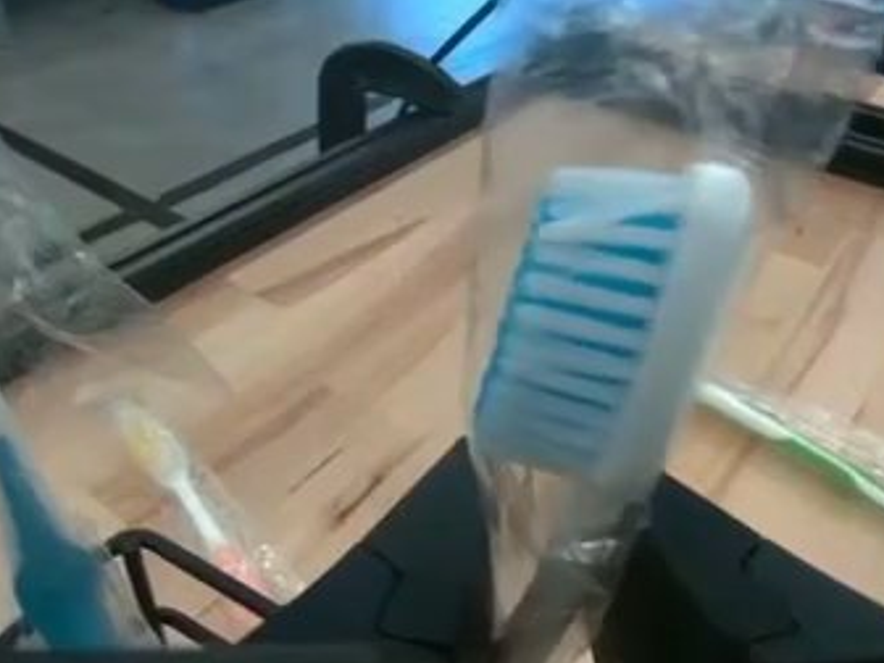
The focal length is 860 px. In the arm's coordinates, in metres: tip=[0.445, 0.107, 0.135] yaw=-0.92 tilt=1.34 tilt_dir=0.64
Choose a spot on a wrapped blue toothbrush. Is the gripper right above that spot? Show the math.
Wrapped blue toothbrush: pixel (603, 338)
Where the gripper would land: below the image
Gap right in the image ≈ 0.001 m
Gap up in the image ≈ -0.020 m (as if seen from straight overhead; perspective puts the point's pixel above the landing spot)
Image right, in the arm's axes = (cos(yaw), sin(yaw)) = (cos(-0.92), sin(-0.92)) = (0.606, -0.796)
Image up, in the arm's axes = (-sin(yaw), cos(yaw)) = (0.796, 0.606)
Move = gap right * image right + gap up * image up = 0.001 * (0.606, -0.796) + (-0.020) * (0.796, 0.606) = (-0.015, -0.013) m
Goal = tip + move = (0.445, 0.107) + (-0.015, -0.013) = (0.430, 0.094) m
Length of the move = sqrt((-0.015)^2 + (-0.013)^2) = 0.01985 m
Lined up (within 0.02 m)? 0.01985 < 0.02, so yes
